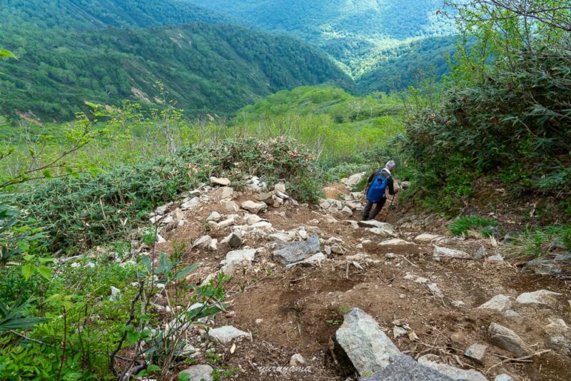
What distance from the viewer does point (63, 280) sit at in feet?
11.1

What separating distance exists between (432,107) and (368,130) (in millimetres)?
34853

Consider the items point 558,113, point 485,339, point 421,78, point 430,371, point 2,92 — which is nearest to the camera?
point 430,371

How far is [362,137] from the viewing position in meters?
36.5

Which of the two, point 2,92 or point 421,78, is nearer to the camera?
point 421,78

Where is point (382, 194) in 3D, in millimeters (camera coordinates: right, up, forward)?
(2225, -90, 7574)

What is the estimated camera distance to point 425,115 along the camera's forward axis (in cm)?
745

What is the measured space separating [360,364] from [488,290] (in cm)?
185

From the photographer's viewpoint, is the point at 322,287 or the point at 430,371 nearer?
the point at 430,371

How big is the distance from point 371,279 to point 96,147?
12.8m

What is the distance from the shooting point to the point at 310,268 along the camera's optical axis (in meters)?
3.83

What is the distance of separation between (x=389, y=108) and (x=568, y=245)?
6431 centimetres

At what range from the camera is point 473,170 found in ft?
20.6

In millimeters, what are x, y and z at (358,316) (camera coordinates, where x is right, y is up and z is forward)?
(602, -1037, 2709)

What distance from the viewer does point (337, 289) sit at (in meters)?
3.38

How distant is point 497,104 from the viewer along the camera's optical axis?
5812mm

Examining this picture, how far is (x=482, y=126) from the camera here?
5949mm

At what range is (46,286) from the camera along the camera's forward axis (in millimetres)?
2895

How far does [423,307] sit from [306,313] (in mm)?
1062

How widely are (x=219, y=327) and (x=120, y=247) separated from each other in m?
2.76

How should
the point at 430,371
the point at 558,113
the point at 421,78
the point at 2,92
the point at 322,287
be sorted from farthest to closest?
the point at 2,92 > the point at 421,78 > the point at 558,113 > the point at 322,287 > the point at 430,371

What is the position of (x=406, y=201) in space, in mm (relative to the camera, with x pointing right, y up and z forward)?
(2913, -266, 7926)

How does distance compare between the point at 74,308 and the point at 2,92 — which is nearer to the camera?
the point at 74,308
